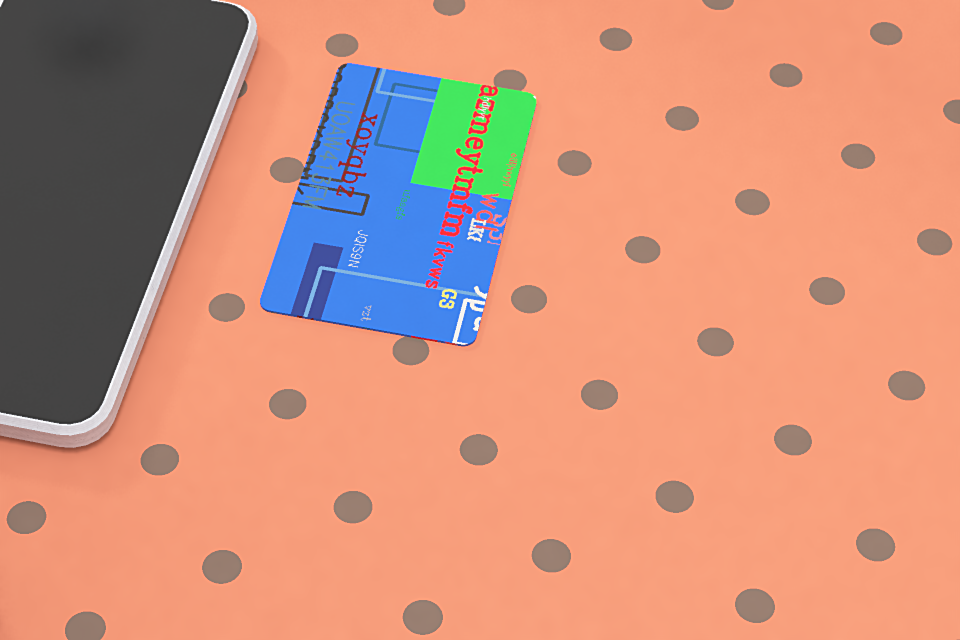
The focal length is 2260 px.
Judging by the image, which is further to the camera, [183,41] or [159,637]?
[183,41]

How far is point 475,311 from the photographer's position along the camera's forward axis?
551 millimetres

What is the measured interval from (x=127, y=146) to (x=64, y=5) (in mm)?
55

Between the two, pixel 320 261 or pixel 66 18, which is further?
pixel 66 18

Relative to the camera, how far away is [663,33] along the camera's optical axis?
2.012 ft

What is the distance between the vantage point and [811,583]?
507 mm

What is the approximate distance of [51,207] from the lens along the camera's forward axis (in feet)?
1.834

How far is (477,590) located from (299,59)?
171 millimetres

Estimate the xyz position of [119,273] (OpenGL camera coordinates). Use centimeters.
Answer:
(-8.7, 1.1, -54.7)

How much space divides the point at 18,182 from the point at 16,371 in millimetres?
59

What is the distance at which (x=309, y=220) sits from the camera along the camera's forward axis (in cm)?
56.8

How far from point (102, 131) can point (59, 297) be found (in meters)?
0.054

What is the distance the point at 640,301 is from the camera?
0.556 m

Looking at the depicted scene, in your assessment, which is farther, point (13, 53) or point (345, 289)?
point (13, 53)

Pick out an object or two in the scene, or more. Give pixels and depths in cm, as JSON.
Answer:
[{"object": "card", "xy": [401, 205], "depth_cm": 57.2}]

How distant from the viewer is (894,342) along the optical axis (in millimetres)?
550

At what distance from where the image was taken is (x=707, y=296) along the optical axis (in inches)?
21.94

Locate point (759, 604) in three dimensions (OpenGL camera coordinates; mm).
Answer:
(62, -63, -503)
